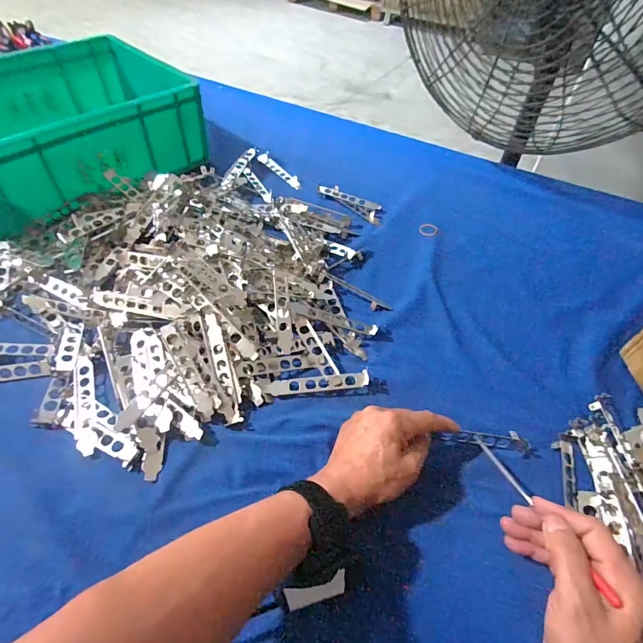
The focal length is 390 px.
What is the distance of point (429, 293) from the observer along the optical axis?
1.885 feet

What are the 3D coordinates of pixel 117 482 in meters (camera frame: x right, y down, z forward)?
(-0.205, 0.161, 0.391)

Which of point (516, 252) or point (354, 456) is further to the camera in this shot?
point (516, 252)

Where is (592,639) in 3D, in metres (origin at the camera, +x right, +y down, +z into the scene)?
(0.178, 0.208, 0.255)

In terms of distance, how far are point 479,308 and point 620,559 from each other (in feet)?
1.11

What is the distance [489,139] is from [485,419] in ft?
1.94

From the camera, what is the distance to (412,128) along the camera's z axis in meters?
2.33

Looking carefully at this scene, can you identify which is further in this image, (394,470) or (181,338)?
(181,338)

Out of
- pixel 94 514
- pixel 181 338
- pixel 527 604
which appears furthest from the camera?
pixel 181 338

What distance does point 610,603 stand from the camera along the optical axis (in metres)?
0.26

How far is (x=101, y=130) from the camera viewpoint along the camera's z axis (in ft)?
2.02

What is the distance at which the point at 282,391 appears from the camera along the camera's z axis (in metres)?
0.46

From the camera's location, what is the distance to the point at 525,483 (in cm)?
40.0

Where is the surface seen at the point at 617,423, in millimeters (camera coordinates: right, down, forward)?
(341, 117, 448)

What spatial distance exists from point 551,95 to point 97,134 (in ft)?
2.42

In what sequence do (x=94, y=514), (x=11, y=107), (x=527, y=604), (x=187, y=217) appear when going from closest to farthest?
1. (x=527, y=604)
2. (x=94, y=514)
3. (x=187, y=217)
4. (x=11, y=107)

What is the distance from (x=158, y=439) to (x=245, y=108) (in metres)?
0.86

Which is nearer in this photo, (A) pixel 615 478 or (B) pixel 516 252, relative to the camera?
(A) pixel 615 478

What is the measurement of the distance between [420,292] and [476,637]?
0.40 meters

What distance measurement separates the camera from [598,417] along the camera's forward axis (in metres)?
0.44

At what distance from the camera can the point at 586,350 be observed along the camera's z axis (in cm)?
51.3

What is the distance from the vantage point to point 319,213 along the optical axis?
67.4 cm

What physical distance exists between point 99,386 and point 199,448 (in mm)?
148
